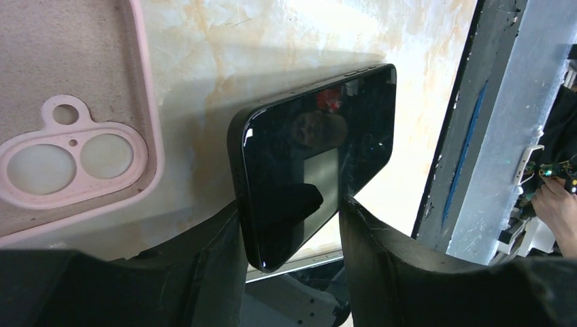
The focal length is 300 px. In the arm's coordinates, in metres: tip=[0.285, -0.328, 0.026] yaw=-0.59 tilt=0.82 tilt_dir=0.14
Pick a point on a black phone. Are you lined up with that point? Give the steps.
Black phone: pixel (309, 139)
Spot straight below the gripper: (293, 201)
Error right in the picture ≈ 0.004 m
Error up in the picture ≈ 0.034 m
Picture right, in the arm's axes = (cos(yaw), sin(yaw)) = (cos(-0.59), sin(-0.59)) = (0.831, -0.556)
Picture up, in the arm's axes = (-sin(yaw), cos(yaw)) = (0.556, 0.831)
Move = error right × picture right + error up × picture up = 0.004 × (0.831, -0.556) + 0.034 × (0.556, 0.831) = (0.022, 0.026) m
Target = tip + move = (0.285, -0.328) + (0.022, 0.026) = (0.307, -0.302) m
Distance to move = √(0.022² + 0.026²) = 0.034 m
Lined up (within 0.02 m)? 0.034 ≥ 0.02, so no
